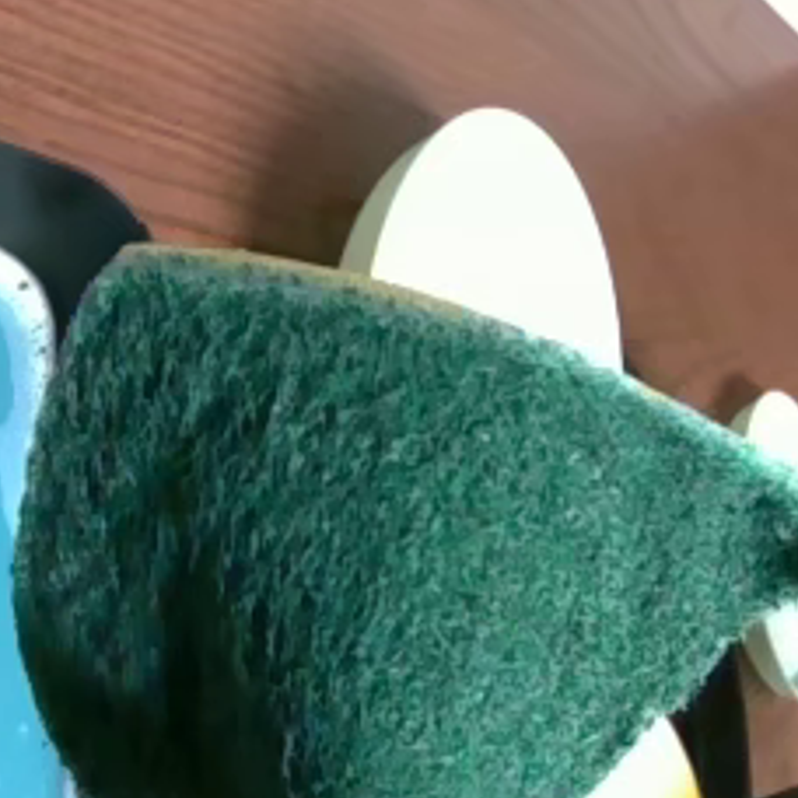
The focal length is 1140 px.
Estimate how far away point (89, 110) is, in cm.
30.1
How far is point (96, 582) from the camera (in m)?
0.09
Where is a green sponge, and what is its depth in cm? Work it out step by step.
Position in the image: (400, 554)
Edges: (82, 784), (570, 353)
Span in the image = √((570 − 82)² + (784 − 353)²) = 651 px
True span ≈ 5.3 cm
Distance from the camera = focal length × true span ÷ span in the image = 1140 × 5.3 ÷ 651 = 9.3 cm
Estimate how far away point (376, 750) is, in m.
0.09
